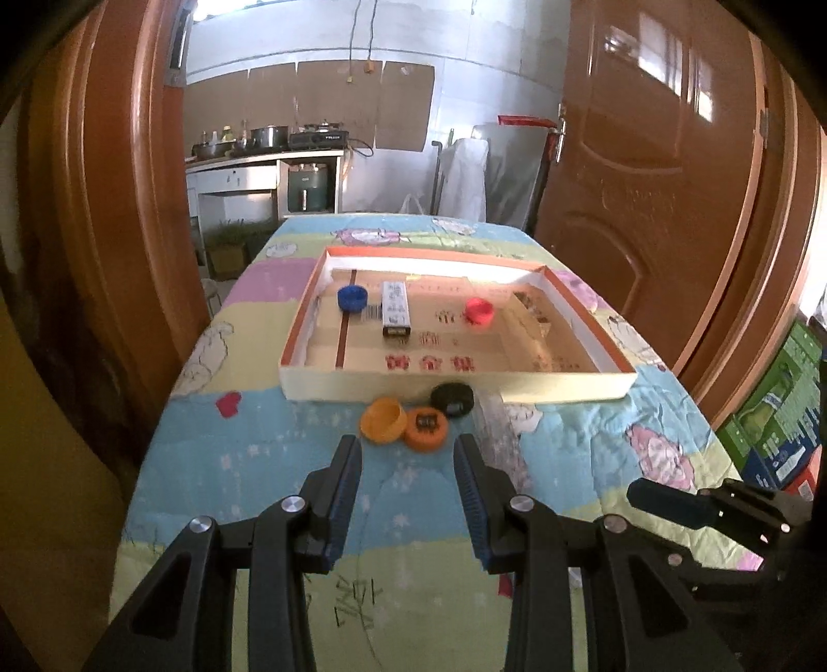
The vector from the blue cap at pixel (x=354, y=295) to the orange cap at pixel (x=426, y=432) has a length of 16.5 centimeters.
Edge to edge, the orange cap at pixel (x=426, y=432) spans 2.7 centimeters.
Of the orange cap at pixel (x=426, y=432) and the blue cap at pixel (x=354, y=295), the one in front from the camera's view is the orange cap.
